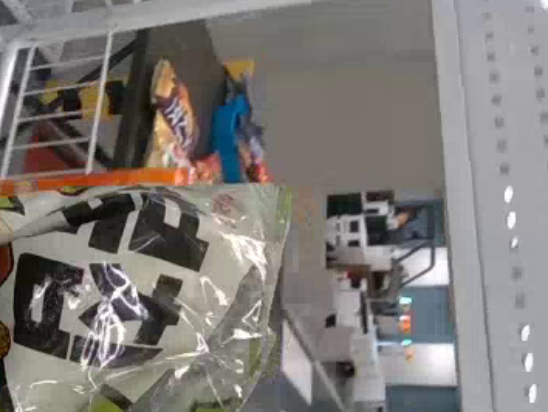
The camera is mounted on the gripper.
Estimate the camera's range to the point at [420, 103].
2.12 meters

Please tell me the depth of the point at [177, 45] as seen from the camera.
1.44 meters

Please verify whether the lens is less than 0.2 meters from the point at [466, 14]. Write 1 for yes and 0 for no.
0

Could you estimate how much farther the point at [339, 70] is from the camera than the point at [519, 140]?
1.67 meters

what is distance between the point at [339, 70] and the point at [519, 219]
1.75 meters

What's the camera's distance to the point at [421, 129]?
2.21 meters

